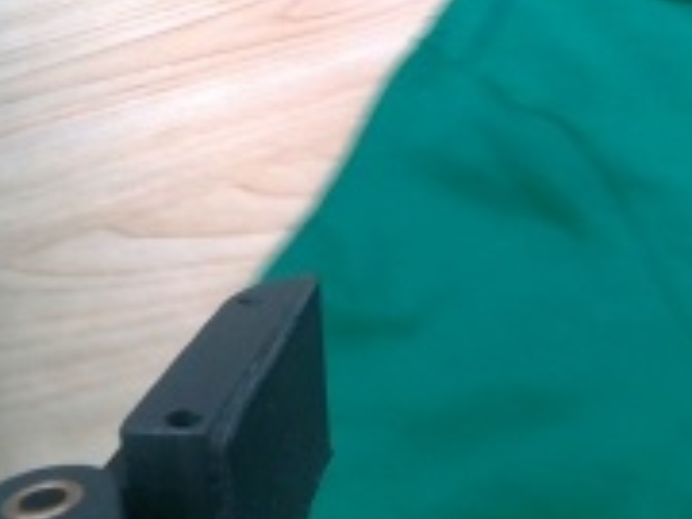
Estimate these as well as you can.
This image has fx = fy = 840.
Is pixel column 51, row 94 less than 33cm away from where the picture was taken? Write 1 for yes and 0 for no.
1

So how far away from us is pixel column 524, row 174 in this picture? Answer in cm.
18.9cm.

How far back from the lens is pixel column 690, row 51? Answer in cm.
20.2cm.

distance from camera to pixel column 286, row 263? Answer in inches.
7.3in.

